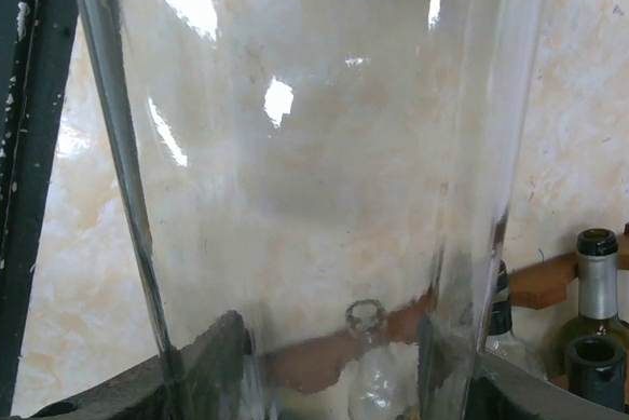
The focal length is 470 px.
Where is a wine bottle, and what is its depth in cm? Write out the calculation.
Pixel: (595, 352)
Edge pixels: (568, 377), (626, 372)
Span in the image = √((626 − 568)² + (377 − 372)²) = 58 px
Actual span ≈ 2.9 cm
Depth = focal length × actual span ÷ span in the image = 470 × 2.9 ÷ 58 = 23.5 cm
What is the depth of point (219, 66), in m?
0.263
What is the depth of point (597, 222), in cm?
39.6
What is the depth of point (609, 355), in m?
0.249
